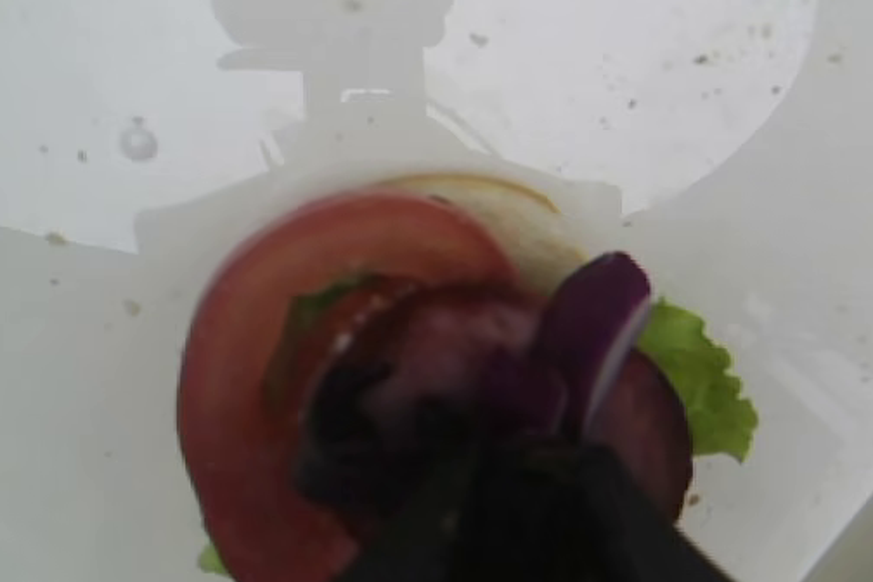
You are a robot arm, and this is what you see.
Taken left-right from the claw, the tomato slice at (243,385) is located 45 mm to the left.
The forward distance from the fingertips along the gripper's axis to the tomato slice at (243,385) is 21 mm.
